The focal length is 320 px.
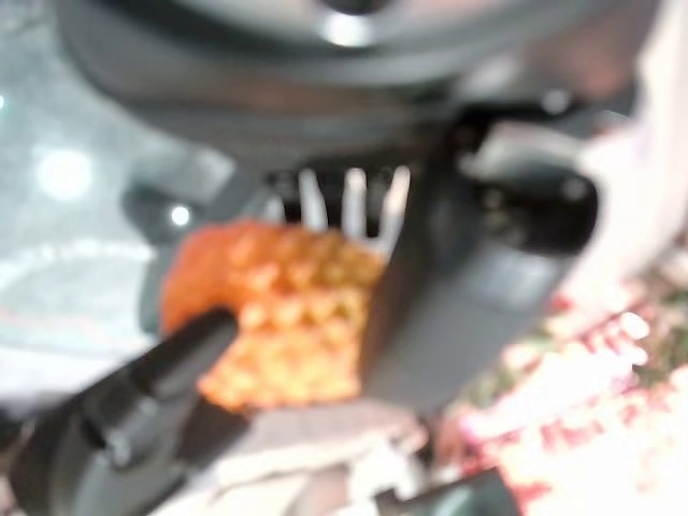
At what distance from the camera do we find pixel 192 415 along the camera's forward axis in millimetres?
198

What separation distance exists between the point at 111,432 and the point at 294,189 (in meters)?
0.115

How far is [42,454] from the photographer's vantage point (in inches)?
5.00

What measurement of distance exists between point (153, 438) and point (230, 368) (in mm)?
42

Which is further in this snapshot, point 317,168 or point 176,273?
point 176,273

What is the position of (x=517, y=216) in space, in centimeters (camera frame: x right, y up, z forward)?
(2.8, 1.0, 5.7)

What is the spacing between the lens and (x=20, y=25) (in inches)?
8.64

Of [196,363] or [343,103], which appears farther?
[196,363]

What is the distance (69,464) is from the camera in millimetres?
125

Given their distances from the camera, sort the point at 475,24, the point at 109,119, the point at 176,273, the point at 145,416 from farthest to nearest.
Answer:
the point at 109,119
the point at 176,273
the point at 145,416
the point at 475,24

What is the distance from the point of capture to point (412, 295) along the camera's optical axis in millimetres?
86

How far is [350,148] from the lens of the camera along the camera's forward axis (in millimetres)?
67

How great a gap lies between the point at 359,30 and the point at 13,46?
0.315 meters

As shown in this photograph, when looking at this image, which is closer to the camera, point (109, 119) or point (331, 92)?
point (331, 92)

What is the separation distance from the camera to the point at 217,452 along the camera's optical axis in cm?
18.8

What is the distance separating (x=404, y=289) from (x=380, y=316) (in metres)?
0.025

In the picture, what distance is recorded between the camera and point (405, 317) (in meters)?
0.095

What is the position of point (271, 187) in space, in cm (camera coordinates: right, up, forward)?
(-3.6, 3.4, 13.5)

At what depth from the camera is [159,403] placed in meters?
0.125

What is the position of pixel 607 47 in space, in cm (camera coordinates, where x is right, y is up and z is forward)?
(3.3, 3.0, 4.3)

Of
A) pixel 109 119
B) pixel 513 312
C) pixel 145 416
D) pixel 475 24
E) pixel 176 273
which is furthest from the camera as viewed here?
pixel 109 119

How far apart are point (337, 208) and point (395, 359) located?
72mm
